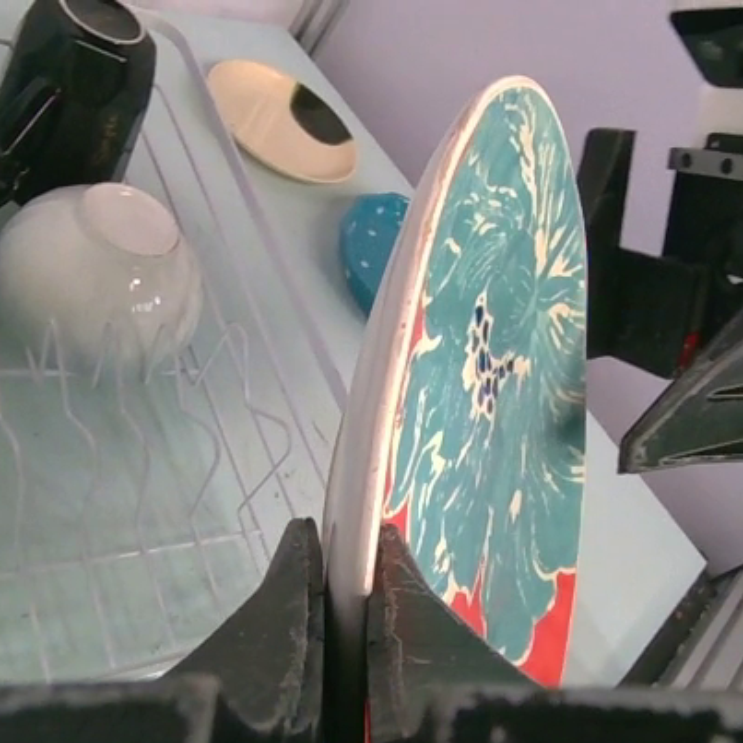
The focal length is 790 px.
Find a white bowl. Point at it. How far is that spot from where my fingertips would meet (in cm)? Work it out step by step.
Where the fingertips would meet: at (351, 540), depth ≈ 14.9 cm
White bowl: at (98, 281), depth ≈ 41.4 cm
Forward = object depth − fingertip depth = 41.4 − 14.9 = 26.5 cm
Right of the fingertips ≈ -13.5 cm
Down from the fingertips ≈ -10.4 cm
Distance = √(forward² + right² + down²) = √(26.5² + (-13.5)² + (-10.4)²) = 31.5 cm
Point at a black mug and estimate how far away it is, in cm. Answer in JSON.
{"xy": [70, 106], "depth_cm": 42.8}
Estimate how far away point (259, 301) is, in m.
0.58
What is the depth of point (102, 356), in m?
0.43
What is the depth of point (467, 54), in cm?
78.2
